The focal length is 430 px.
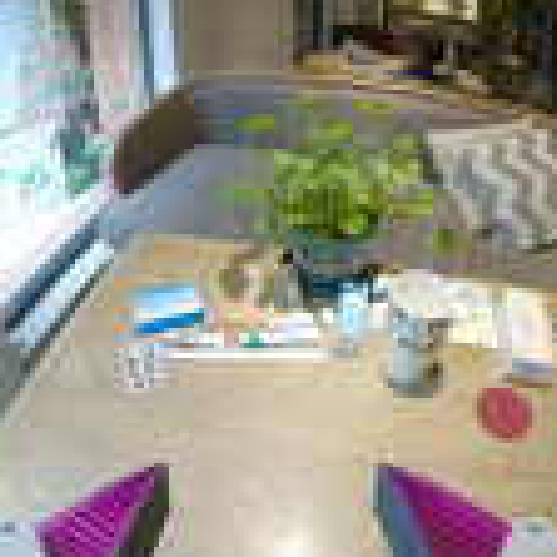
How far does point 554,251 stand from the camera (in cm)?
122.0

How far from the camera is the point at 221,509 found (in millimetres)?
425

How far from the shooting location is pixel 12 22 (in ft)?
3.129

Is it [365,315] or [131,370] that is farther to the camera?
[365,315]

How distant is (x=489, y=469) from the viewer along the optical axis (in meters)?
0.454

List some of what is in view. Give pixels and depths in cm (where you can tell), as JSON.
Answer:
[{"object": "pink coaster", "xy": [504, 405], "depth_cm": 53.2}, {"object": "potted green plant", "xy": [330, 206], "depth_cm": 60.0}, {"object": "striped cushion", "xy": [504, 186], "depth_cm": 124.0}, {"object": "pale cup", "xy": [415, 335], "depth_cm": 50.4}, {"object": "window", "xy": [27, 52]}, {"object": "round wooden table", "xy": [290, 474], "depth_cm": 46.1}]

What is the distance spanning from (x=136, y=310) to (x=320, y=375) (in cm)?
29.2

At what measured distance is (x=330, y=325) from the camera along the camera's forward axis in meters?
0.649

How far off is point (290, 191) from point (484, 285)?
410mm

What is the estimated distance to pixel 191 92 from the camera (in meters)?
1.612

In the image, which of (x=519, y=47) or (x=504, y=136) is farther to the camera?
(x=519, y=47)

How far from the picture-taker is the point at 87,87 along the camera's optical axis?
1.411m

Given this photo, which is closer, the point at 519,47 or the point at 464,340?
the point at 464,340

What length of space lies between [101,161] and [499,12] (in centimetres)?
571.3

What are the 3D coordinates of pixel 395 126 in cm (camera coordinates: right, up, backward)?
(42.9, 56.5, -150.2)

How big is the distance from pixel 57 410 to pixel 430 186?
142.2cm

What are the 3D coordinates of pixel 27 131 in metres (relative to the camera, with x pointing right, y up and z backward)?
(-0.810, 0.490, -1.181)

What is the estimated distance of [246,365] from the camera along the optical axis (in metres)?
0.592
